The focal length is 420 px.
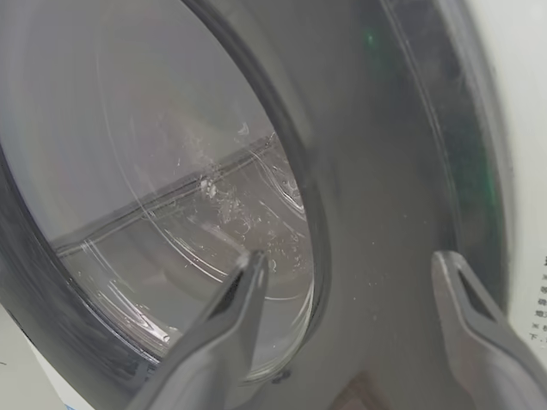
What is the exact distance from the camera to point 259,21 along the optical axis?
149 mm

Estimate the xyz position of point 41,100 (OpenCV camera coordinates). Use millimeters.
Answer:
(-162, -73, 321)

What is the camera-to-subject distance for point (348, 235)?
160 mm

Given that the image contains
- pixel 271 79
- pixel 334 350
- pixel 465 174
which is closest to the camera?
pixel 465 174

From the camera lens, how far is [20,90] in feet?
1.053

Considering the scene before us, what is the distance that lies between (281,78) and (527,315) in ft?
0.449

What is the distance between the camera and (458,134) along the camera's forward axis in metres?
0.127

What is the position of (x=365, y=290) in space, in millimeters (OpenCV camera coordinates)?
(37, 34, 165)

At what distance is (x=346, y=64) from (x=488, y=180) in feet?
0.196

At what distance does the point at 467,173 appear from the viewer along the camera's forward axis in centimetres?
13.0

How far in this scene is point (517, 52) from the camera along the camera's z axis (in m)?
0.127

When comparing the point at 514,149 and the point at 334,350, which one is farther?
the point at 334,350

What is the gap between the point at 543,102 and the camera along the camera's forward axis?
129mm

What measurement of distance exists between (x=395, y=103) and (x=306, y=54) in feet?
0.114

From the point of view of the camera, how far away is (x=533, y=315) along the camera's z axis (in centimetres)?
16.0

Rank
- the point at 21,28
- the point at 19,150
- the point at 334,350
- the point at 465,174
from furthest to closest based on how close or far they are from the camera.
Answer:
the point at 19,150
the point at 21,28
the point at 334,350
the point at 465,174

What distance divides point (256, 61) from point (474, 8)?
0.075m

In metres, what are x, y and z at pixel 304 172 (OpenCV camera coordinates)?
(0.012, -0.012, 0.161)

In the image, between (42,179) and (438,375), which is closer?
(438,375)

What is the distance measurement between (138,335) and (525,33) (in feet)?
1.134

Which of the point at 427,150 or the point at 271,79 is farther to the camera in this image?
the point at 271,79

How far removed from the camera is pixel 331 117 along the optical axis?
145 mm

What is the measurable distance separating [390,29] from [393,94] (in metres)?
0.019
